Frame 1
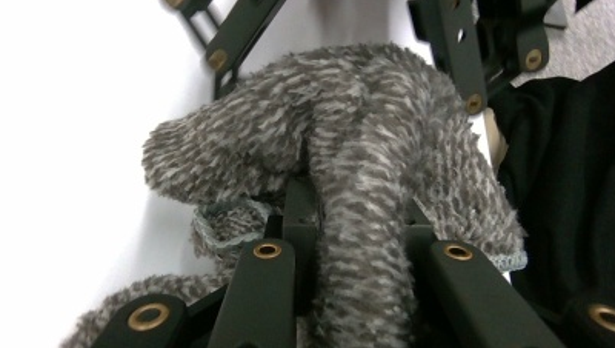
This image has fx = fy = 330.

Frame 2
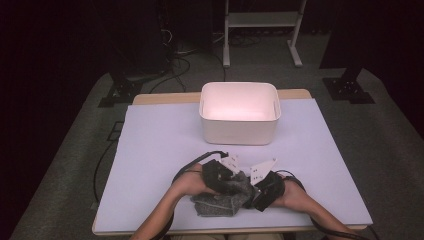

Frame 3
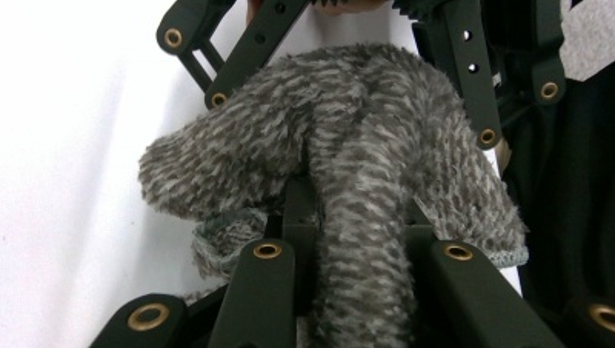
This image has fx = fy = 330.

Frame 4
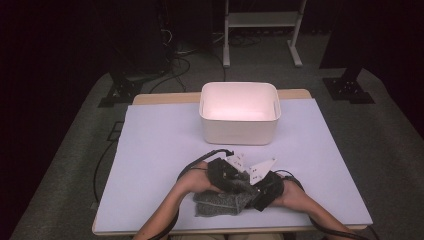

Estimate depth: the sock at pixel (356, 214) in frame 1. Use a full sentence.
The range from the camera to the sock at pixel (356, 214) in frame 1 is 2.9 inches.
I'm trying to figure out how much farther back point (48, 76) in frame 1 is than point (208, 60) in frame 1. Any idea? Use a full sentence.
From the camera, point (48, 76) in frame 1 is more distant than point (208, 60) in frame 1 by 1.5 inches.
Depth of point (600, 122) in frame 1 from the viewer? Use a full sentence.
The range from the camera to point (600, 122) in frame 1 is 10.2 inches.
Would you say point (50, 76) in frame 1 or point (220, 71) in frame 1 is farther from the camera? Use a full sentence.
Of point (50, 76) in frame 1 and point (220, 71) in frame 1, the one with the larger depth is point (50, 76) in frame 1.
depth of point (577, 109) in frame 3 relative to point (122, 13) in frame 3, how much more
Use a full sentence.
Taking point (122, 13) in frame 3 as the reference, point (577, 109) in frame 3 is farther away by 4.0 inches.
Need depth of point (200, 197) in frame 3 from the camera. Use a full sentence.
The z-distance from the camera to point (200, 197) in frame 3 is 3.6 inches.
